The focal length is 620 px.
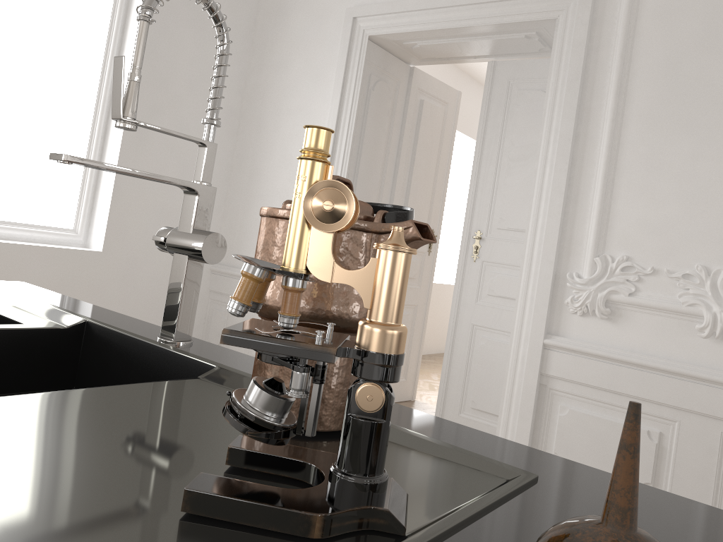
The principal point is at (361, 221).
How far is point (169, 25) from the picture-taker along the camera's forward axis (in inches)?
156

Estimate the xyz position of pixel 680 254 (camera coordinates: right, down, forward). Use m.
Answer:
(1.41, 0.15, 2.75)

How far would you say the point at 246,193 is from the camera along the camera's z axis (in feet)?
14.4

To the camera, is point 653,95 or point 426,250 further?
point 426,250

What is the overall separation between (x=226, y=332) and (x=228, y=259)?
13.2ft

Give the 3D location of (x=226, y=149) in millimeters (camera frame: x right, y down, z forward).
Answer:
(-959, -508, 4452)

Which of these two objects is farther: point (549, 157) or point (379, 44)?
point (379, 44)

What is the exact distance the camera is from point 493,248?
152 inches

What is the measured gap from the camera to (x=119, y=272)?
152 inches

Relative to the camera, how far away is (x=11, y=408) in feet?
2.01

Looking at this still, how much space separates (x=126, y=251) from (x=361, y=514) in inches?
147

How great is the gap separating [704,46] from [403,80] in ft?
6.59

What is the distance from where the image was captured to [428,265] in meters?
4.76

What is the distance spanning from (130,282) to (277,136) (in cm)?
135

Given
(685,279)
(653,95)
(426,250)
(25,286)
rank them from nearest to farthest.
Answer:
1. (25,286)
2. (685,279)
3. (653,95)
4. (426,250)

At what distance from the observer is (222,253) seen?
102cm

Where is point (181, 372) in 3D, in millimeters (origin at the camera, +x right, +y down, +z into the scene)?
(-267, 226, 926)

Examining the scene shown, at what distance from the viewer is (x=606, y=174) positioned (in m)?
2.95

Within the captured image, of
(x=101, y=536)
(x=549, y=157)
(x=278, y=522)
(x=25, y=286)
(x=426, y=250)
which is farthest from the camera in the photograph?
(x=426, y=250)

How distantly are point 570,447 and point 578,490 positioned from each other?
2.53 meters

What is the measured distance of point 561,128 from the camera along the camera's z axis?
3083mm

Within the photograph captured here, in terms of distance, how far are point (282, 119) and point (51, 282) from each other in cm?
176

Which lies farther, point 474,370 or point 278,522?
point 474,370
